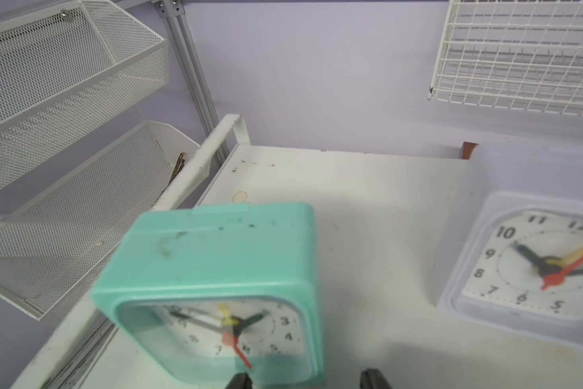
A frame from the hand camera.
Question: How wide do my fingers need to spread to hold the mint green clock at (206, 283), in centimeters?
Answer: 5.6 cm

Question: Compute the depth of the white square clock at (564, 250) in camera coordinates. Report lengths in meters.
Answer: 0.085 m

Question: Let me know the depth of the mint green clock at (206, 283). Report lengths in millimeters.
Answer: 65 mm

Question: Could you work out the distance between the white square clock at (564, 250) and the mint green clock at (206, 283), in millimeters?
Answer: 109 mm

